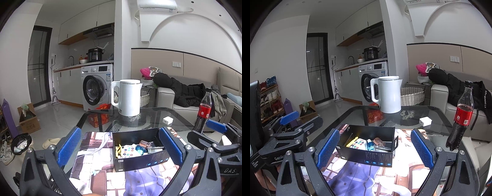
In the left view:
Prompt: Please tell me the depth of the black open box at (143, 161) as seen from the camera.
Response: around 20.8 cm

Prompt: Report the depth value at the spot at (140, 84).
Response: around 57.5 cm

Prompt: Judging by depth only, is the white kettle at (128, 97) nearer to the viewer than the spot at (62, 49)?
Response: yes

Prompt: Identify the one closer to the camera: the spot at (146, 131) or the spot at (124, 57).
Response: the spot at (146, 131)

